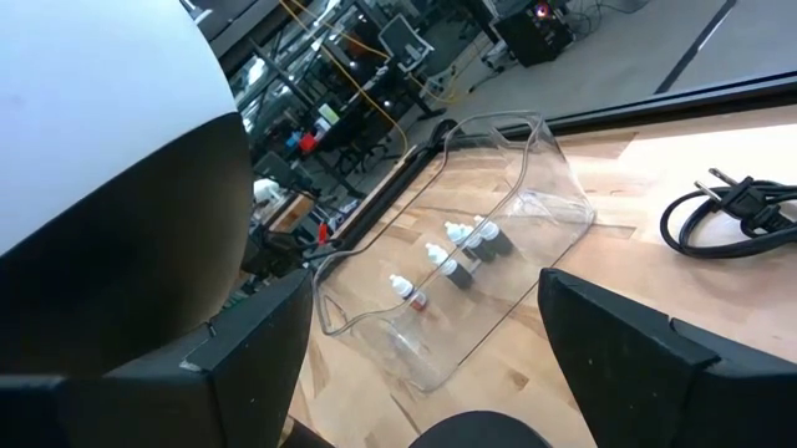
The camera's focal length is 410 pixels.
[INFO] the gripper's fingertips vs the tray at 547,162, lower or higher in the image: lower
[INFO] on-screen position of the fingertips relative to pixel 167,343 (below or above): above
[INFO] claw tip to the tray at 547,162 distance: 14.3 inches
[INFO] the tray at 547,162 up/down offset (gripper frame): 1.4 inches down
